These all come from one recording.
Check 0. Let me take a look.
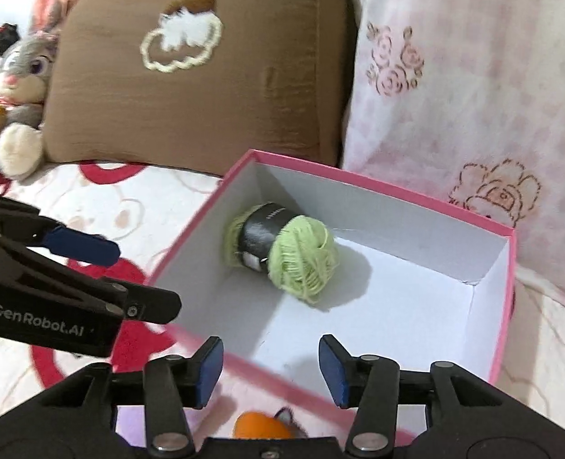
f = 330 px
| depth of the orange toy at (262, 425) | 10.1 in |
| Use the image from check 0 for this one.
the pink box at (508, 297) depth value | 8.9 in |
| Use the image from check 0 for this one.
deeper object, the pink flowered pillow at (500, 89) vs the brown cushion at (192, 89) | the brown cushion |
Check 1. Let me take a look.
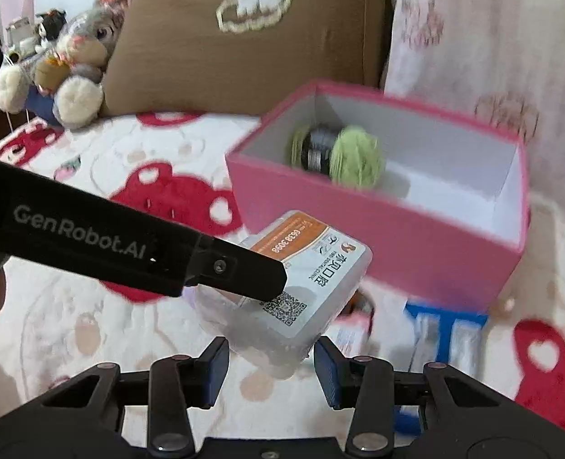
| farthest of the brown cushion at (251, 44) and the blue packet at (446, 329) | the brown cushion |
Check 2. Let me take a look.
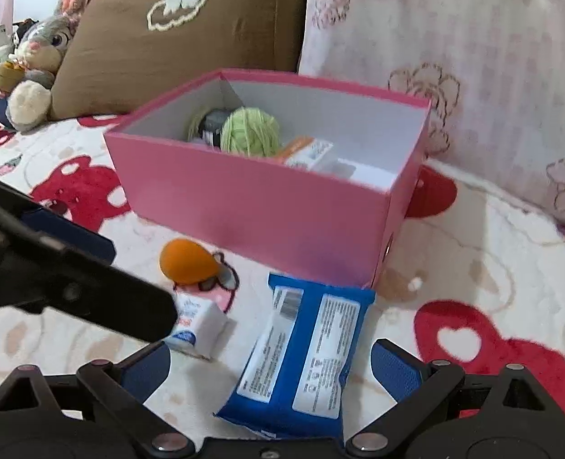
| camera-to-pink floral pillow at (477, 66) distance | 12.7 in |
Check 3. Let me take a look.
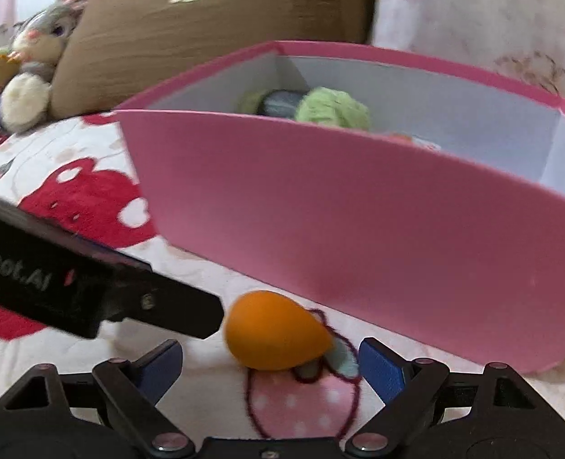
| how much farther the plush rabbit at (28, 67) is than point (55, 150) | 3.5 in |
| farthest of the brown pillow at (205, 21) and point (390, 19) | the brown pillow at (205, 21) |
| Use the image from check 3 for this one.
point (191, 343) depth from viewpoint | 7.0 in |
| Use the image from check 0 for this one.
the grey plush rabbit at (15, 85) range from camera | 20.6 in |
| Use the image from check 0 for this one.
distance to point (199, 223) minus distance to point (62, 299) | 9.2 in |
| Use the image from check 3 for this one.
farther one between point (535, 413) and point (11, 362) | point (11, 362) |
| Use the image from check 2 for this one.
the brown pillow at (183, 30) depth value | 18.6 in |
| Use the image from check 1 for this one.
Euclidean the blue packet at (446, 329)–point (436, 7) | 15.6 in |
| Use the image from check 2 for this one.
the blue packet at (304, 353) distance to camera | 8.4 in |
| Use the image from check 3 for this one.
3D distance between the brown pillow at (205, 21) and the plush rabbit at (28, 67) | 18.8 in |
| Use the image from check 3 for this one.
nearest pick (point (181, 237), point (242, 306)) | point (242, 306) |
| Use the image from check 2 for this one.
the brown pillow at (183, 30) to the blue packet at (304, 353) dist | 20.4 in |
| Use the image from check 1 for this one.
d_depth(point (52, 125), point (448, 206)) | 12.8 in |
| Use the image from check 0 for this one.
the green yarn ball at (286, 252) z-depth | 12.7 in |
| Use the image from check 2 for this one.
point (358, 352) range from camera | 9.1 in |
